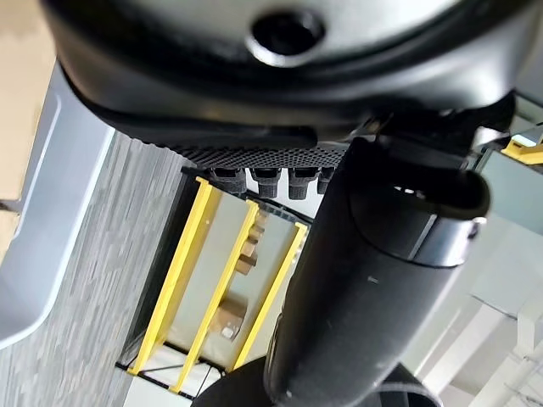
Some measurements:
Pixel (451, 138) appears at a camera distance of 5.6 centimetres.
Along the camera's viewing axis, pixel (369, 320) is 7.3 centimetres out.
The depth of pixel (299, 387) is 9.2 centimetres.
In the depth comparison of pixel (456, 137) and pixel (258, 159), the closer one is pixel (456, 137).
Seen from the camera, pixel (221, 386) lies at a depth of 14.9 centimetres.
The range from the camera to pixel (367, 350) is 7.8 centimetres.
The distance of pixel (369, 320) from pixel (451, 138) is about 5.1 centimetres.
